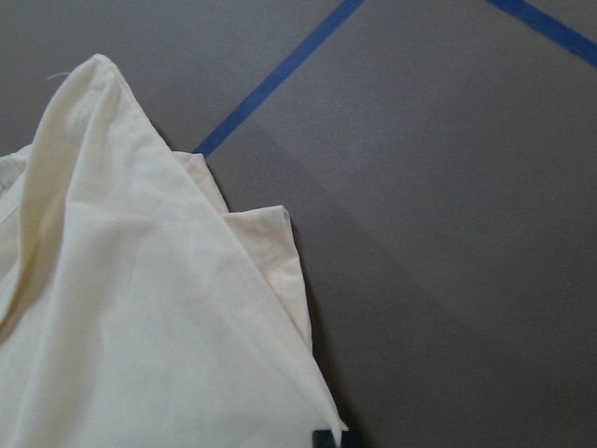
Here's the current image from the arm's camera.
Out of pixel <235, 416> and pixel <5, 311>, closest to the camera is pixel <235, 416>.
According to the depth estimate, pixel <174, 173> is 23cm from the camera.
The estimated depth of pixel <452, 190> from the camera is 20cm.
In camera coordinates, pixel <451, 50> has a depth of 22cm.
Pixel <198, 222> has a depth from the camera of 22cm.
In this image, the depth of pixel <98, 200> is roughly 24cm.
